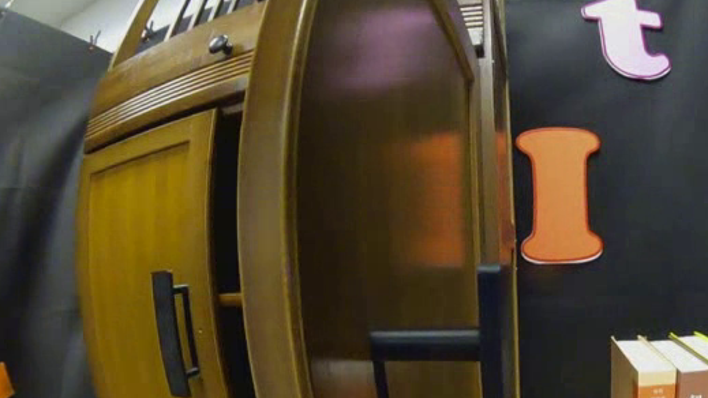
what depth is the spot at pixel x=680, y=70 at 732 mm
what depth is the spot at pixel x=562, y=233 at 744 mm
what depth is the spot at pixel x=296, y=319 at 100 mm
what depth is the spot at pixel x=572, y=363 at 696 mm
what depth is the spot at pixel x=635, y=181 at 723 mm
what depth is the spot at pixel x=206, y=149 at 457 mm
